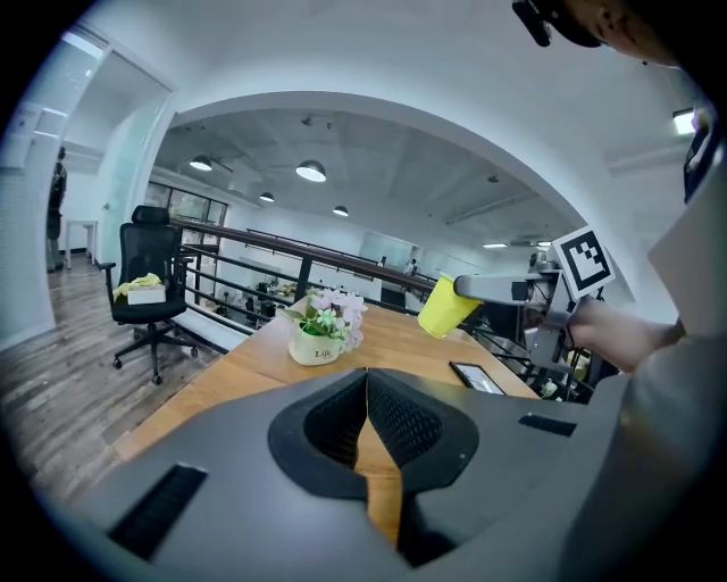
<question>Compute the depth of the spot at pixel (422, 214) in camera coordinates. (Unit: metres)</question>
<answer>5.513 m.</answer>
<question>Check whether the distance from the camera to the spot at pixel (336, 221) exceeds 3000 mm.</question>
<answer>Yes.</answer>
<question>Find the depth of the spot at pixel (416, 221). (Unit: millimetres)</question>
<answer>5596 mm.</answer>
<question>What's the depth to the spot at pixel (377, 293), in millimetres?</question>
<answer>4927 mm.</answer>
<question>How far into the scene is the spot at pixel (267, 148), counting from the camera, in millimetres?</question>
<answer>3487 mm.</answer>
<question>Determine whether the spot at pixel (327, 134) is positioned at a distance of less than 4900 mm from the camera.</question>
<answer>Yes.</answer>
